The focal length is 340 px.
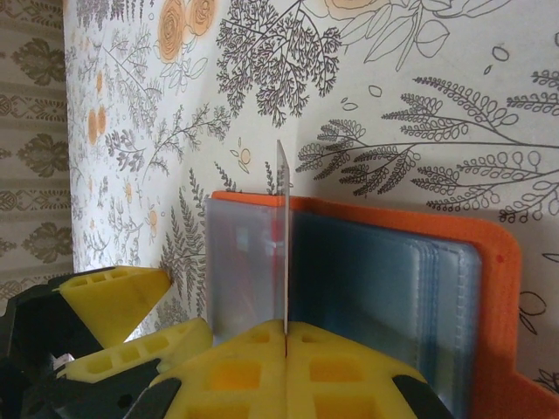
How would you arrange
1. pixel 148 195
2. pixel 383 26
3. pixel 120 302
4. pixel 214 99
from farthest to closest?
pixel 148 195 → pixel 120 302 → pixel 214 99 → pixel 383 26

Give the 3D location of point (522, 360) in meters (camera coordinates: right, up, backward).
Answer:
(0.057, -0.036, -0.080)

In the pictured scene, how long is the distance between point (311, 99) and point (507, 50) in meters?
0.06

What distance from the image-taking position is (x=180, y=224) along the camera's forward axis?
0.22 m

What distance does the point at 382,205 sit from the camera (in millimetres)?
107

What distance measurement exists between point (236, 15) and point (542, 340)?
0.17 m

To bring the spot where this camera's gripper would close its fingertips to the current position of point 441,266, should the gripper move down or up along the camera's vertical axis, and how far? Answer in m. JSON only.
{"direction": "up", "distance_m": 0.023}

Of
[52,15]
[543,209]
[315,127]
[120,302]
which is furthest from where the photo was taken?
[52,15]

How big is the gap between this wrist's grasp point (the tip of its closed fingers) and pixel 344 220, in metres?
0.04

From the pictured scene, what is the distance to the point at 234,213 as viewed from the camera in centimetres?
14.6

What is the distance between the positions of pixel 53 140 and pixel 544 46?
2.081 feet

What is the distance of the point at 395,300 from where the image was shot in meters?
0.08

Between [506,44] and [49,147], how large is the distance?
0.63m

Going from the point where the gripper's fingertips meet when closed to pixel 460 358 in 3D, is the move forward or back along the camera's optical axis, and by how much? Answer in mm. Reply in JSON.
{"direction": "back", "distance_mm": 20}

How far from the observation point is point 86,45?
37.4 centimetres

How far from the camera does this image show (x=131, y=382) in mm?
133

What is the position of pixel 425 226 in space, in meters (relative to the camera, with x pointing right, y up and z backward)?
(0.036, -0.004, -0.085)

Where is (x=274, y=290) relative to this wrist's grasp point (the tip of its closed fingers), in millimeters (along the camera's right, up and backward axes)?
(-4, 5, -34)

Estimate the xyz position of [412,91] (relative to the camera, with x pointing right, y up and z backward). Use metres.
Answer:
(0.037, 0.034, -0.097)

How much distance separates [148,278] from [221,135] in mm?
115

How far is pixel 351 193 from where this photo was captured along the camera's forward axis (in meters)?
0.12

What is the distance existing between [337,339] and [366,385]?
0.02 metres

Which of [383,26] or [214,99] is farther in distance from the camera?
[214,99]

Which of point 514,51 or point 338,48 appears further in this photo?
point 338,48

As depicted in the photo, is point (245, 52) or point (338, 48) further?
point (245, 52)

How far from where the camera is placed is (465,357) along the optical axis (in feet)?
0.24

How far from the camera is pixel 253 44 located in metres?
0.15
